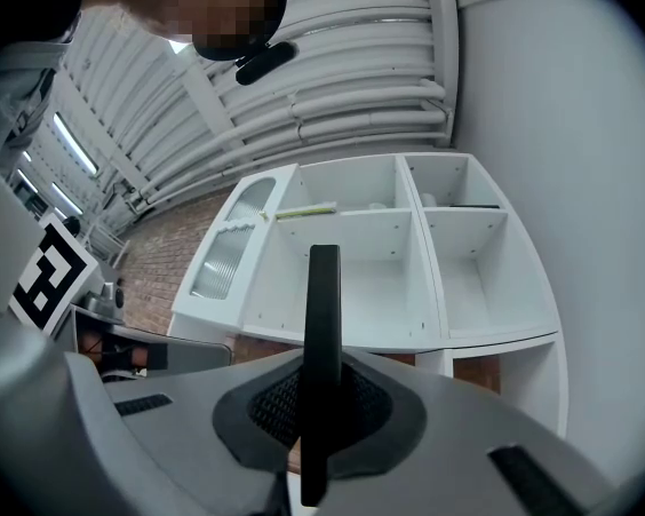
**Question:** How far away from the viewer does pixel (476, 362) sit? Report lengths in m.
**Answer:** Maybe 0.357 meters.

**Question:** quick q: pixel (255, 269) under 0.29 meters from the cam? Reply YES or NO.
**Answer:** NO

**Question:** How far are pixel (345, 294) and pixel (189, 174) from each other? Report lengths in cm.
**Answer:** ~188.3 centimeters

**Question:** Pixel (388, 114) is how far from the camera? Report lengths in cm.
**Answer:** The camera is 87.4 centimeters from pixel (388, 114).

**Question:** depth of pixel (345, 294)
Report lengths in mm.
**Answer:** 583 millimeters or so.

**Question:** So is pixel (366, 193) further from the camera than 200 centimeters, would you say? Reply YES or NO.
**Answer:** NO

